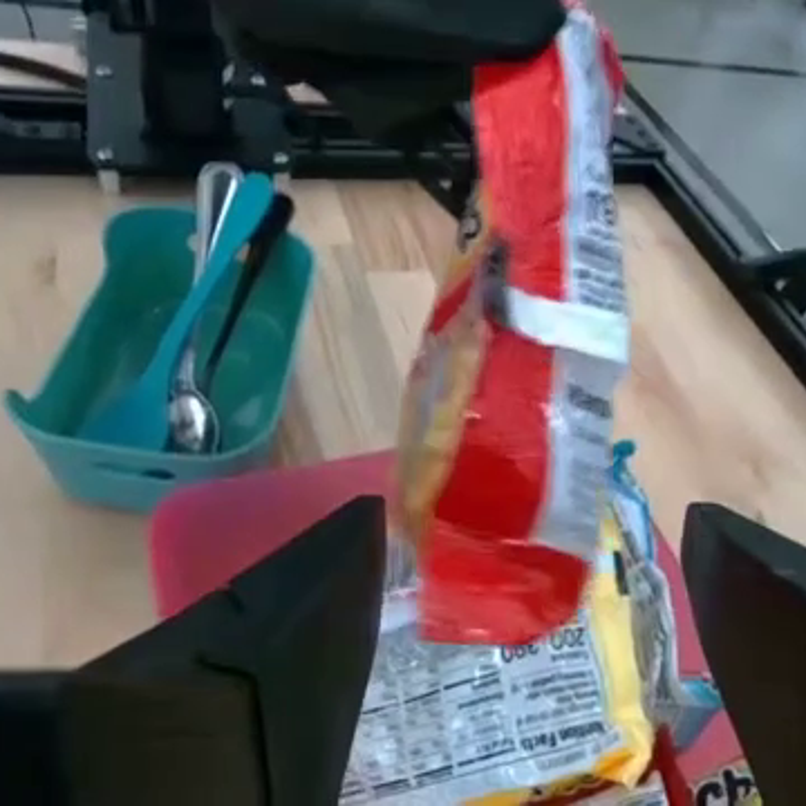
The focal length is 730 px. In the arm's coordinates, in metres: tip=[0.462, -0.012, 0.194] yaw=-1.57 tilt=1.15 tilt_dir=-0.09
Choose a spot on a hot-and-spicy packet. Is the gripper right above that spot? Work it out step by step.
Hot-and-spicy packet: at (522, 359)
Going straight down, the gripper lands at: (539, 530)
Offset right in the image ≈ -0.007 m
Offset up in the image ≈ 0.017 m
Image right, in the arm's axes = (cos(yaw), sin(yaw)) = (cos(-1.57), sin(-1.57)) = (0.001, -1.000)
Image up, in the arm's axes = (-sin(yaw), cos(yaw)) = (1.000, 0.001)
Move = offset right × image right + offset up × image up = -0.007 × (0.001, -1.000) + 0.017 × (1.000, 0.001) = (0.017, 0.007) m
Target = tip + move = (0.462, -0.012) + (0.017, 0.007) = (0.479, -0.005) m
Length of the move = √(0.017² + 0.007²) = 0.018 m
Lined up (within 0.02 m)? 0.018 < 0.02, so yes
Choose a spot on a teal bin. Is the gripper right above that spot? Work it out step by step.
Teal bin: at (115, 478)
Going straight down, the gripper lands at: (539, 530)
Offset right in the image ≈ -0.122 m
Offset up in the image ≈ 0.119 m
Image right, in the arm's axes = (cos(yaw), sin(yaw)) = (cos(-1.57), sin(-1.57)) = (0.001, -1.000)
Image up, in the arm's axes = (-sin(yaw), cos(yaw)) = (1.000, 0.001)
Move = offset right × image right + offset up × image up = -0.122 × (0.001, -1.000) + 0.119 × (1.000, 0.001) = (0.119, 0.122) m
Target = tip + move = (0.462, -0.012) + (0.119, 0.122) = (0.581, 0.110) m
Length of the move = √(0.119² + 0.122²) = 0.170 m
Lined up (within 0.02 m)? 0.170 ≥ 0.02, so no
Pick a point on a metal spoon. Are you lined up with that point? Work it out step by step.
Metal spoon: at (189, 410)
Going straight down, the gripper lands at: (539, 530)
Offset right in the image ≈ -0.107 m
Offset up in the image ≈ 0.169 m
Image right, in the arm's axes = (cos(yaw), sin(yaw)) = (cos(-1.57), sin(-1.57)) = (0.001, -1.000)
Image up, in the arm's axes = (-sin(yaw), cos(yaw)) = (1.000, 0.001)
Move = offset right × image right + offset up × image up = -0.107 × (0.001, -1.000) + 0.169 × (1.000, 0.001) = (0.169, 0.107) m
Target = tip + move = (0.462, -0.012) + (0.169, 0.107) = (0.631, 0.095) m
Length of the move = √(0.169² + 0.107²) = 0.200 m
Lined up (within 0.02 m)? 0.200 ≥ 0.02, so no
